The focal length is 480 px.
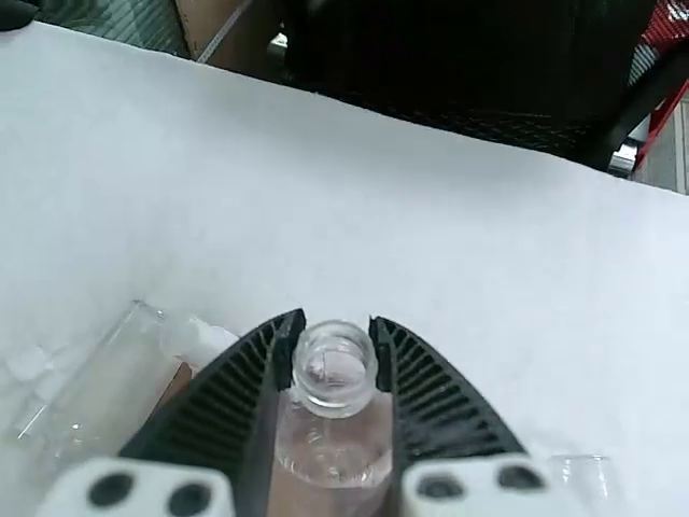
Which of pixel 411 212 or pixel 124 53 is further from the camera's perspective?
pixel 124 53

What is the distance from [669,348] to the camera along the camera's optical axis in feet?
1.19

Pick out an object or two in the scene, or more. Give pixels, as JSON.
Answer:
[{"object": "bottle", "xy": [332, 425]}]

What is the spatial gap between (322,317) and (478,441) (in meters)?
0.28

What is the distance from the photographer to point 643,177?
1.46 m

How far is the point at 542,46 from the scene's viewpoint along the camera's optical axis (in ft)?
1.51

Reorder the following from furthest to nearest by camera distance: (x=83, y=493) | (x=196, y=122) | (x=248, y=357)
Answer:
1. (x=196, y=122)
2. (x=248, y=357)
3. (x=83, y=493)

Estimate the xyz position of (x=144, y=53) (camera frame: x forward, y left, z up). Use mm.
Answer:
(513, 220, 217)

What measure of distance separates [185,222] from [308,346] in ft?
1.00

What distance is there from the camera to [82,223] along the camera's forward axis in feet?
1.30

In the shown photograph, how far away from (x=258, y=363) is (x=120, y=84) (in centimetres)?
47.2

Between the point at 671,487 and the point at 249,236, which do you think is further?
the point at 249,236

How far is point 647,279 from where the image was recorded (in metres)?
0.39

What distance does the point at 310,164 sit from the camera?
44.2cm

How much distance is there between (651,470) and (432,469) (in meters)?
0.32

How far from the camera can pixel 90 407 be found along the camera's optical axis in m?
0.32

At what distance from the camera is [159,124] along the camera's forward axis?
0.46m

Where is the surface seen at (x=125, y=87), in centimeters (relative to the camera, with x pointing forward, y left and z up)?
(48.5, 22.7, 17.0)
